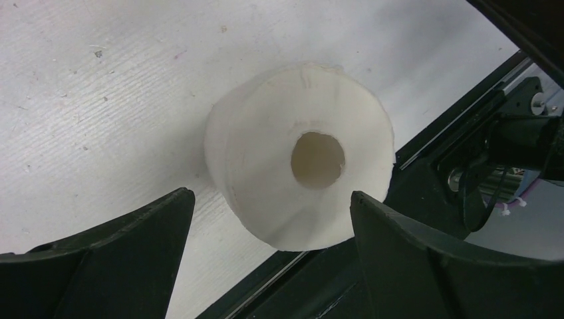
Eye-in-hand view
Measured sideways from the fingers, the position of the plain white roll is 1.6 cm to the right.
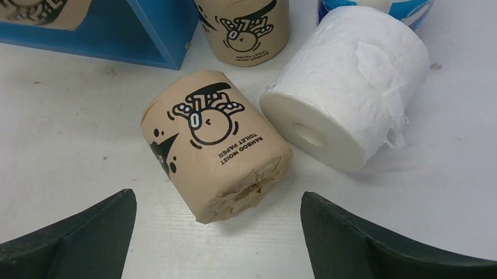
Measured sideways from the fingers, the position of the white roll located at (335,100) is 8.7 cm to the right.
